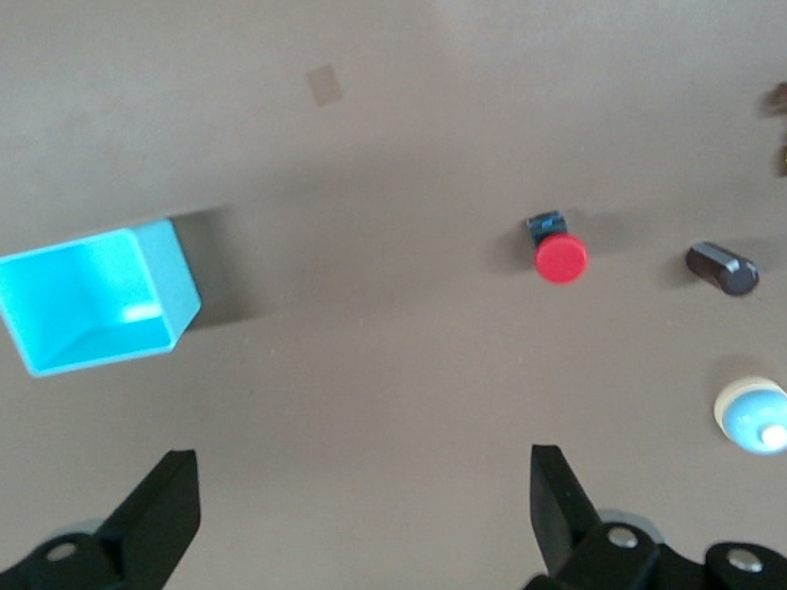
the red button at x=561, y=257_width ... 38 mm
